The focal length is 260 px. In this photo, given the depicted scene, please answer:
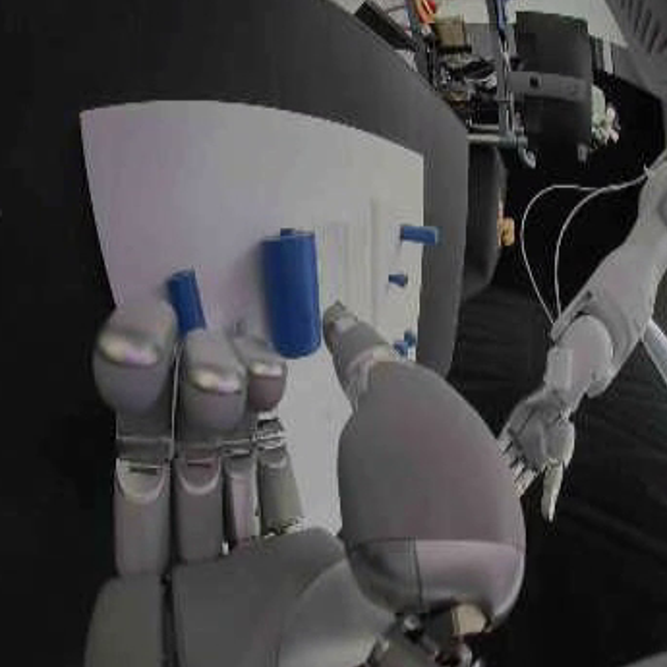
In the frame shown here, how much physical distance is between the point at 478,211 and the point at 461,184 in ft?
2.801

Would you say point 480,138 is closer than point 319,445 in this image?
No

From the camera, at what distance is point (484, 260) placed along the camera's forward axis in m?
1.312

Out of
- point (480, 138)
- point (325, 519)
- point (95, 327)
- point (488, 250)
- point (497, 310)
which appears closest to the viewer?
point (95, 327)

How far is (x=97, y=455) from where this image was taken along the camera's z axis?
0.087 m

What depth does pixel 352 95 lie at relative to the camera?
0.668ft

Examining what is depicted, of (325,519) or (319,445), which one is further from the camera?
(325,519)

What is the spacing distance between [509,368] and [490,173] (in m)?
0.990

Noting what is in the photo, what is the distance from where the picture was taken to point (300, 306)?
151 millimetres

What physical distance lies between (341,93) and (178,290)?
0.614 ft

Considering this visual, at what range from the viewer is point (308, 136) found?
6.59 inches

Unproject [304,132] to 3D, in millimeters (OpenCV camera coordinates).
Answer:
(-17, -114, 164)

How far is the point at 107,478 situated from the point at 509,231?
8.023ft

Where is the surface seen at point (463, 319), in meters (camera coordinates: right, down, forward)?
(1.109, -0.116, 2.099)

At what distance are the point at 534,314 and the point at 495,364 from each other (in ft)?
3.677

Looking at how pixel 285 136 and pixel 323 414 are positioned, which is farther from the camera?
pixel 323 414

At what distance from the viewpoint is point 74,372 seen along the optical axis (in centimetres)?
7.7

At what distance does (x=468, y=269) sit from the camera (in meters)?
1.361

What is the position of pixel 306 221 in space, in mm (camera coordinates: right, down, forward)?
(-18, -64, 178)

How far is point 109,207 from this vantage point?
0.081 metres

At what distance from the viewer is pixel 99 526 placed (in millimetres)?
85

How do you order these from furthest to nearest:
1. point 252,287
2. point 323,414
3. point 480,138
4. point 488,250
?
point 488,250
point 480,138
point 323,414
point 252,287

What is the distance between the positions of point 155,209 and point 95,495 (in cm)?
12.2
